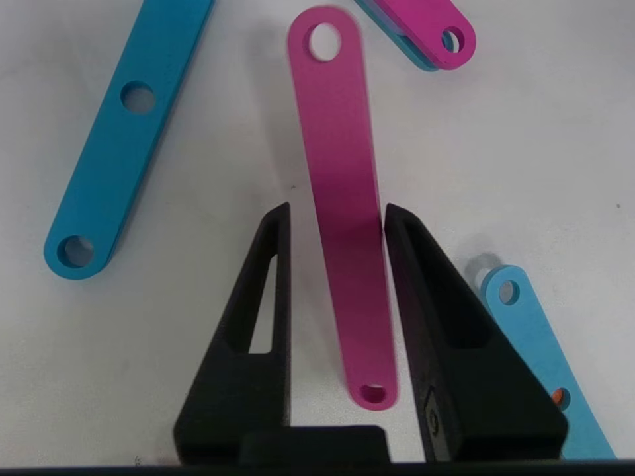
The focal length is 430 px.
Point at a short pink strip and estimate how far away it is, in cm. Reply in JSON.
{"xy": [345, 198], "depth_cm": 11.6}
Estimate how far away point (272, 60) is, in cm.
14.8
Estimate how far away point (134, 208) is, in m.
0.137
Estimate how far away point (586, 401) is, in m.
0.167
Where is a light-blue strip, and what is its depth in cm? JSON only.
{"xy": [114, 139], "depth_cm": 12.8}
